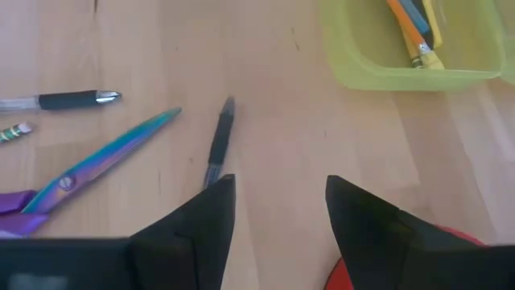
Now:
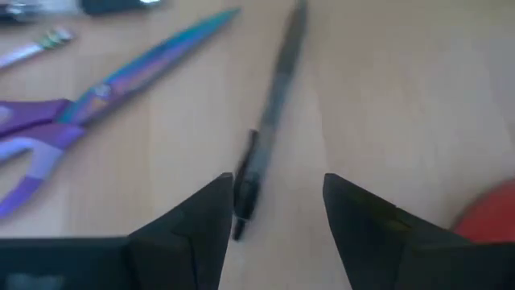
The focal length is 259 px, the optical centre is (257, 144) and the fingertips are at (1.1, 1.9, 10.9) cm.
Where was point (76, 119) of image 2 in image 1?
[41, 208]
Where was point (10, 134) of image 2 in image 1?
out of view
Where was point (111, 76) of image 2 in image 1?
[72, 168]
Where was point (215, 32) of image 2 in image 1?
[161, 127]
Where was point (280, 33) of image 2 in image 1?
[214, 125]
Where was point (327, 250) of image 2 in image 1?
out of view
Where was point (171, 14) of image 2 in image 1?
[123, 108]
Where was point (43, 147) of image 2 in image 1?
[11, 236]
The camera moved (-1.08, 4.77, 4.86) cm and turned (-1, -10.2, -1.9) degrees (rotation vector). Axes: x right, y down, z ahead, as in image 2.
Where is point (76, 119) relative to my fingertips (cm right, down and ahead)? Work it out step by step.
Same point in image 1: (41, 208)
Lens distortion: small
Corrected for the turn = (41, 208) rotated by (1, 10.2, 1.9) degrees = (109, 190)
Shift in y = 190 − 119 = 71 px
Pixels from centre = 190 − 144 = 46 px
Depth = (focal length × move down − pixels from centre × move ahead) / shift = (259 × 4.77 − 46 × 4.86) / 71 = (1235.43 − 223.56) / 71 = 1011.87 / 71 = 14.3 cm
Right of the camera = (x − centre x) × depth / focal length = (76 − 257) × 14.3 / 259 = -10.0 cm
Down from the camera = (y − centre y) × depth / focal length = (119 − 144) × 14.3 / 259 = -1.4 cm
Offset = (right, down, depth) − fingertips = (-10.0, -1.4, 14.3) − (1.1, 1.9, 10.9) = (-11.1, -3.3, 3.4) cm
Between the fingers? no
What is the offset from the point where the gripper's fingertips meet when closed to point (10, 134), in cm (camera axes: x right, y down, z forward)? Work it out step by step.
Same point in image 1: out of view, so can't triangulate
Estimated depth ≈ 13.9 cm
Right of the camera ≈ -13.4 cm
Down from the camera ≈ -0.6 cm
Offset = (right, down, depth) − fingertips = (-13.4, -0.6, 13.9) − (1.1, 1.9, 10.9) = (-14.5, -2.5, 3.0) cm
Between the fingers? no
